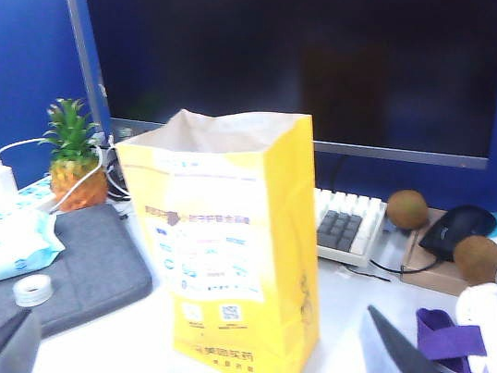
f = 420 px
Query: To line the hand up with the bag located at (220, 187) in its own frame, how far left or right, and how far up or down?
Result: left 0.5 inches; down 5.2 inches
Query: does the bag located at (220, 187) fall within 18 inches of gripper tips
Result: yes
